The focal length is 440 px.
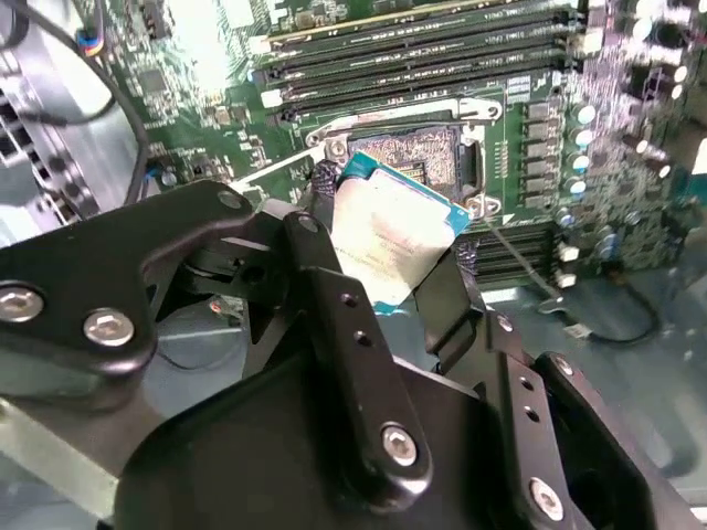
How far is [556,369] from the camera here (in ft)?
0.357

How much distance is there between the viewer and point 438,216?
0.143 m

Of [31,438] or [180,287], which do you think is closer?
[31,438]

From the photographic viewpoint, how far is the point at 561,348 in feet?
0.810

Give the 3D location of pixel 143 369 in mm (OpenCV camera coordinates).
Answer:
(-29, 15, 61)

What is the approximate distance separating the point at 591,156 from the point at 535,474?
0.217m

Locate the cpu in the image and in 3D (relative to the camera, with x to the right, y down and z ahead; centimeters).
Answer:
(389,234), at (1.2, -0.9, 14.2)

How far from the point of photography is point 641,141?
0.726ft

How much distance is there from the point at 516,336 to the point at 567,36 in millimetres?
154

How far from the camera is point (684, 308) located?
0.755 feet

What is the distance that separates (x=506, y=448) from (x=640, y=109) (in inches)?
8.72

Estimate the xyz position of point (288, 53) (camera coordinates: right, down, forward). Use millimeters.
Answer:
(-30, -100, 208)

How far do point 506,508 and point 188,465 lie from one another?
46 millimetres

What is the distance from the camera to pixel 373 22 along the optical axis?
20.1 cm

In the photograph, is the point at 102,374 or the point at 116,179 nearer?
the point at 102,374

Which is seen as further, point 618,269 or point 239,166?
point 618,269

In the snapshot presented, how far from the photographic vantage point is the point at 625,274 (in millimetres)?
279

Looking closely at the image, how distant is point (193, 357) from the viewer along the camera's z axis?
293 millimetres
